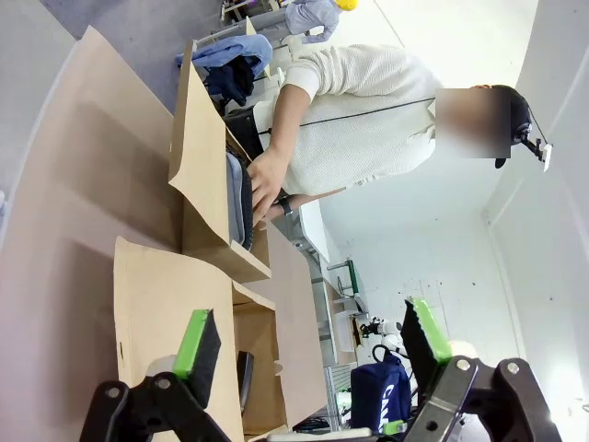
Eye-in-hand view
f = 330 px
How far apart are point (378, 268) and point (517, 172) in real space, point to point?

roughly 2.10 metres

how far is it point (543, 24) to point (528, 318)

roughly 3.20 metres

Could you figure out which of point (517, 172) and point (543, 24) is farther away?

point (517, 172)

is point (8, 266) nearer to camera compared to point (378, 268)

yes

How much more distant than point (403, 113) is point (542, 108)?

roughly 1.64 metres

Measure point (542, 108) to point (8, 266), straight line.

roughly 3.74 metres

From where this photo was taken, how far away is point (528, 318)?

roughly 3.16 metres

